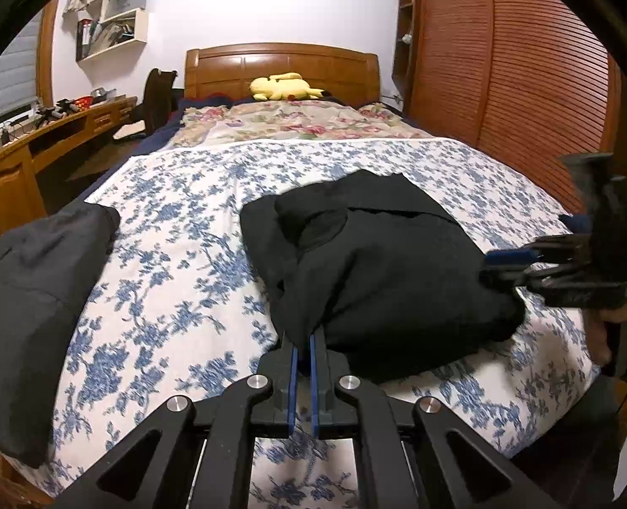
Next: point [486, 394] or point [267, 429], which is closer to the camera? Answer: point [267, 429]
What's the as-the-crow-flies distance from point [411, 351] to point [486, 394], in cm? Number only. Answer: 9.9
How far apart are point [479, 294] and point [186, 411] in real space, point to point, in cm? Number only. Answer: 19.1
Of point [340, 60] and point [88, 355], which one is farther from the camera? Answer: point [340, 60]
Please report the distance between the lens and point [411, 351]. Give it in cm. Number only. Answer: 15.3
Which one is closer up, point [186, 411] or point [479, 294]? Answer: point [186, 411]
